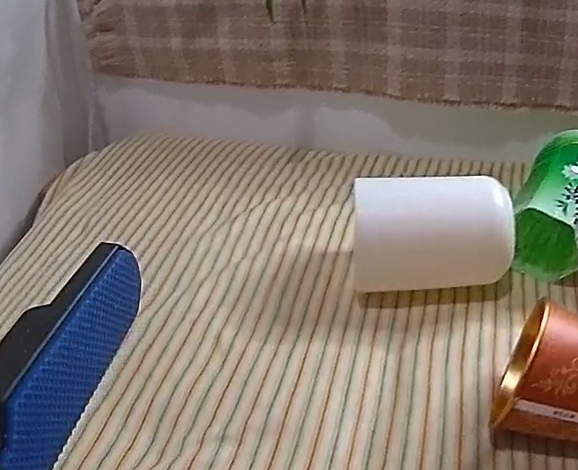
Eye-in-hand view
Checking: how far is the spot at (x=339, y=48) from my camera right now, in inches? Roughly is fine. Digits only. 17
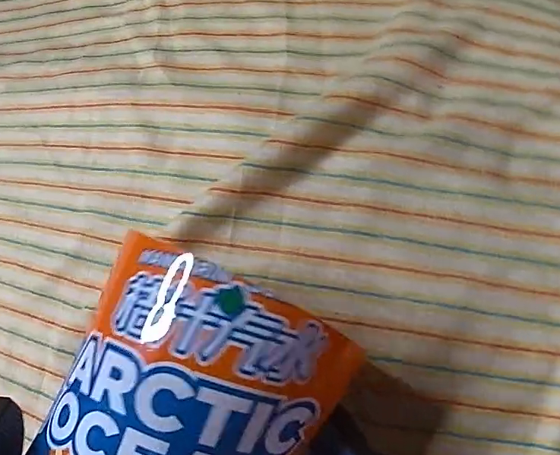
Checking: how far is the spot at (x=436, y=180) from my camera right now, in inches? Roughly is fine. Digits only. 6
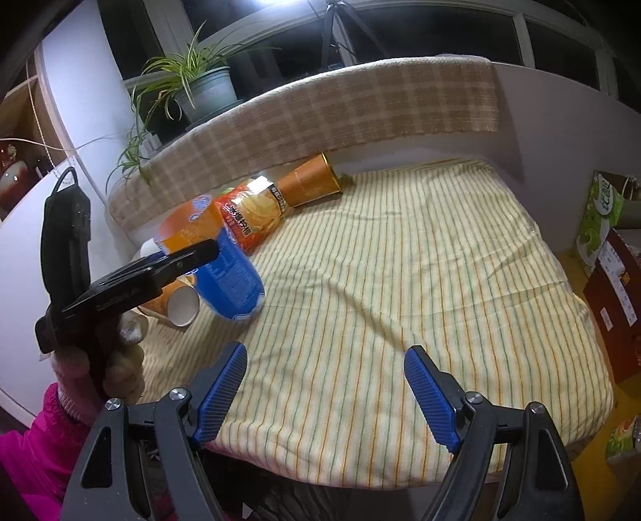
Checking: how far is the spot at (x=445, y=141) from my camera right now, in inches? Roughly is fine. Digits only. 13
